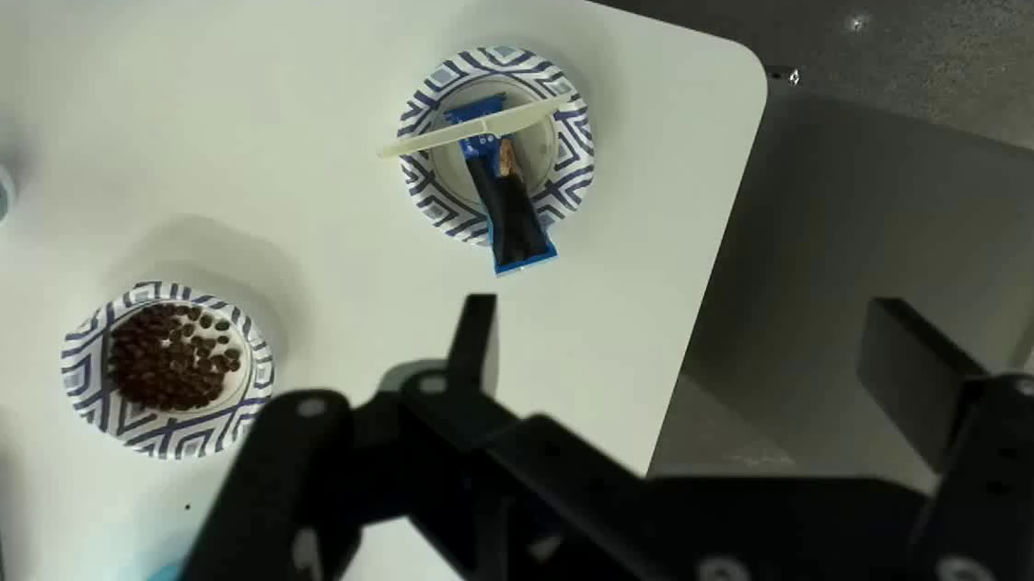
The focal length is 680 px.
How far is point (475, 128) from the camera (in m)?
0.483
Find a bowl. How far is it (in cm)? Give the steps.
Pixel: (166, 435)
Edge pixels: (122, 442), (210, 295)
Size in the image = sqrt((210 - 122)**2 + (442 - 295)**2) = 171 px
True size ~ 13.8 cm
Depth = focal length * true size / size in the image = 680 * 13.8 / 171 = 54.9 cm
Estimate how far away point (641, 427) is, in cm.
64.5
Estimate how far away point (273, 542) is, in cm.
8.1
